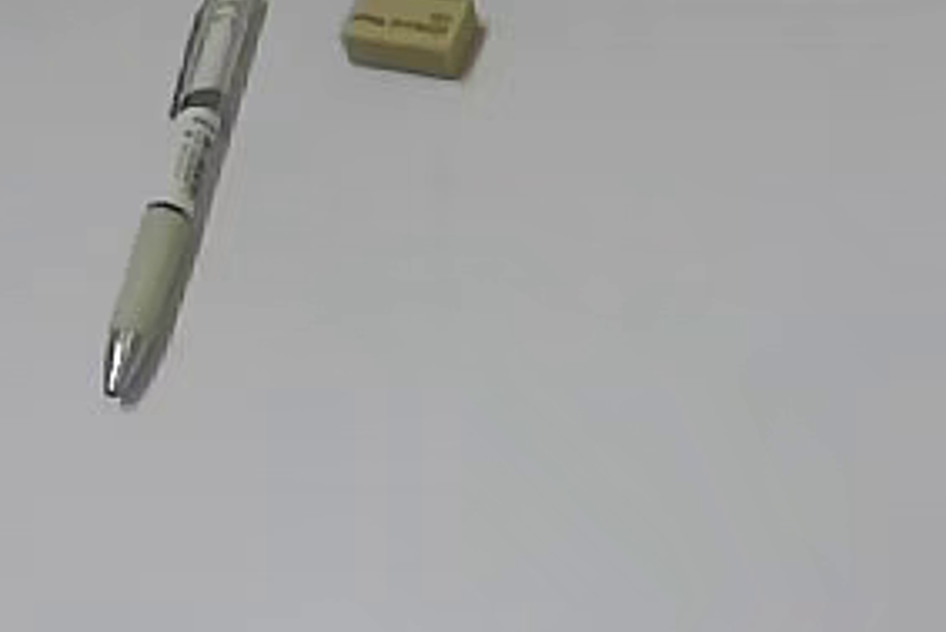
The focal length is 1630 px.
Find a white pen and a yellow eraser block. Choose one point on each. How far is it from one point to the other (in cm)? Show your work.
White pen: pixel (225, 28), depth ~ 44.3 cm
Yellow eraser block: pixel (402, 28), depth ~ 43.3 cm
Gap across the image ~ 4.9 cm
Depth gap = 44.3 - 43.3 = 1.0 cm
Distance = sqrt(gap across the image**2 + depth gap**2) = sqrt(4.9**2 + 1.0**2) = 5.0 cm
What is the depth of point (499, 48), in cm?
44.2
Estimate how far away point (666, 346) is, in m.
0.390
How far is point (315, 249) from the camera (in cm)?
41.1
